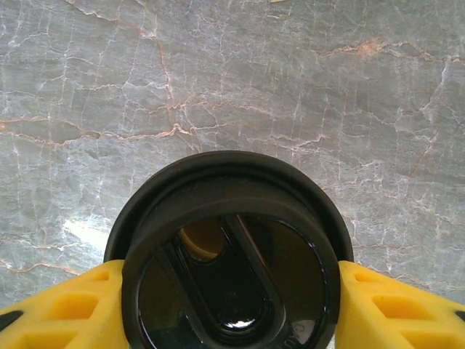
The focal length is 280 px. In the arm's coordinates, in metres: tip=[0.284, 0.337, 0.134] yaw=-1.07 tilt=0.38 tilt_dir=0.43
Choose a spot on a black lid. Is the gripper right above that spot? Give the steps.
Black lid: at (232, 254)
Spot straight below the gripper: (236, 276)
Offset right in the image: about -0.001 m
Offset up in the image: about 0.007 m
Image right, in the arm's axes = (cos(yaw), sin(yaw)) = (cos(-1.07), sin(-1.07)) = (0.480, -0.877)
Image up, in the arm's axes = (-sin(yaw), cos(yaw)) = (0.877, 0.480)
Move = offset right * image right + offset up * image up = -0.001 * (0.480, -0.877) + 0.007 * (0.877, 0.480) = (0.006, 0.004) m
New position = tip + move = (0.284, 0.337) + (0.006, 0.004) = (0.290, 0.341) m
Distance to move = sqrt(0.006^2 + 0.004^2) = 0.007 m
Lined up (within 0.02 m)? 0.007 < 0.02, so yes
